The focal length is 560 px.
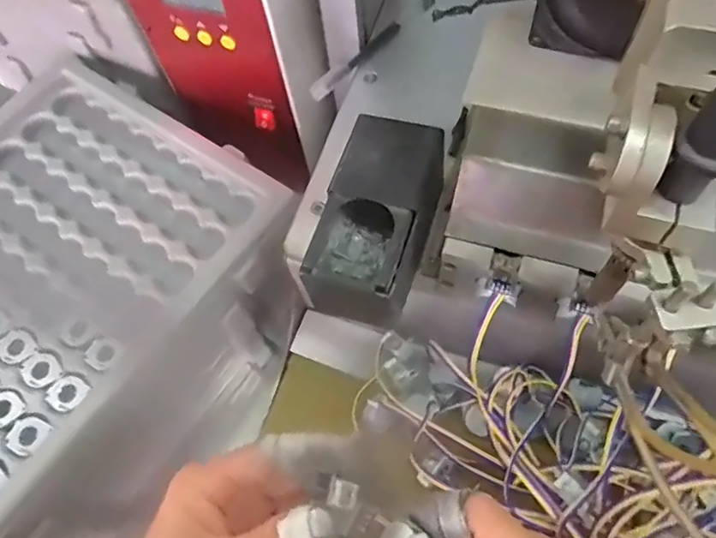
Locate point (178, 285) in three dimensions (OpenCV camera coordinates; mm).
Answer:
(-134, 12, 420)

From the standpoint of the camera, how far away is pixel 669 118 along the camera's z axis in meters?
0.174

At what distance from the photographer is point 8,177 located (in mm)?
481

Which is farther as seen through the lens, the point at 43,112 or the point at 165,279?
the point at 43,112

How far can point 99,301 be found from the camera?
0.423 meters

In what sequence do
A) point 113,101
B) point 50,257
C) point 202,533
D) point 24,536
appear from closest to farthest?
point 202,533 → point 24,536 → point 50,257 → point 113,101

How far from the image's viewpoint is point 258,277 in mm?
431

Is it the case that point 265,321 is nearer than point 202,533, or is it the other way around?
point 202,533

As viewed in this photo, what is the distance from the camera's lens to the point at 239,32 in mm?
413

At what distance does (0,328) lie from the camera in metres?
0.416

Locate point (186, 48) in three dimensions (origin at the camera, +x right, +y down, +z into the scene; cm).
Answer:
(-13.4, -17.2, 44.0)

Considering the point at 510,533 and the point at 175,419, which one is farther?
the point at 175,419

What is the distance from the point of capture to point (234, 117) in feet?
1.704

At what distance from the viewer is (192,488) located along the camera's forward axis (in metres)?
0.246

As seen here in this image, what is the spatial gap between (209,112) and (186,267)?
178 millimetres

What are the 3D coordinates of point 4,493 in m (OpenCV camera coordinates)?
(-0.223, 0.142, 0.356)

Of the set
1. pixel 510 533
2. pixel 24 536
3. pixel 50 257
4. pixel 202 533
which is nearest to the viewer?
pixel 510 533

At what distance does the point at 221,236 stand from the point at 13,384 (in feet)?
0.581

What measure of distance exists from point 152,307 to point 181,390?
71 mm

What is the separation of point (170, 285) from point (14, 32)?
0.407 meters

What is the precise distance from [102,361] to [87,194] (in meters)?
0.152

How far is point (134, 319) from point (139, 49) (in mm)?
245

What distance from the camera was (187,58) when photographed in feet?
1.474
